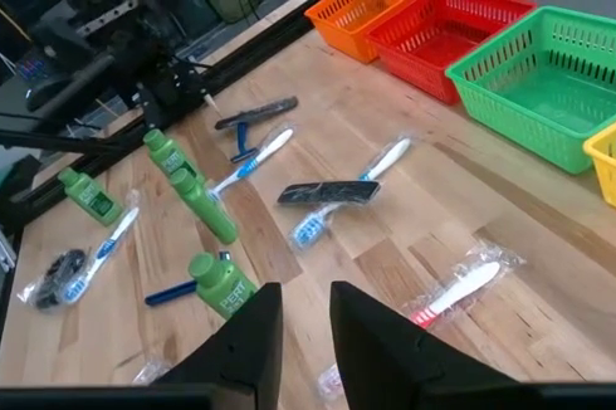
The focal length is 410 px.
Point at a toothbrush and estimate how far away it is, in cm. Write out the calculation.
Position in the image: (77, 288)
Endpoints: (65, 302), (138, 212)
Size in pixels = √((138 − 65)² + (302 − 212)²) = 116 px
Real size ≈ 15.5 cm
Distance = focal length × real size ÷ size in pixels = 410 × 15.5 ÷ 116 = 54.8 cm
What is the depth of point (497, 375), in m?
0.06
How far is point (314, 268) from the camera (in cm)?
38.4
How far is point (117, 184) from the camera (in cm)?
68.3
